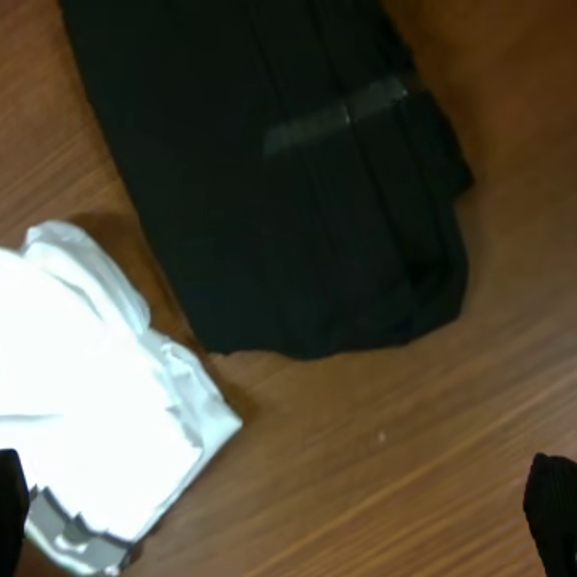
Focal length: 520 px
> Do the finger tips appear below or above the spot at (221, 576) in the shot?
The finger tips appear above the spot at (221, 576) in the shot.
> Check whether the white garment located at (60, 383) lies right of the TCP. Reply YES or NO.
NO
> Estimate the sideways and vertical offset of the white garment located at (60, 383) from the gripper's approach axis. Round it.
The in-plane displacement from the gripper axis to the white garment located at (60, 383) amounts to 14 cm left and 11 cm down.
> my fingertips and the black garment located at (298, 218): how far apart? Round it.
The distance separating the black garment located at (298, 218) from the fingertips is 20 cm.
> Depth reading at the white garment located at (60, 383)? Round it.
The camera depth at the white garment located at (60, 383) is 30 cm.
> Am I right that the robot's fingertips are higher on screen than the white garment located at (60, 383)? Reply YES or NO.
NO.
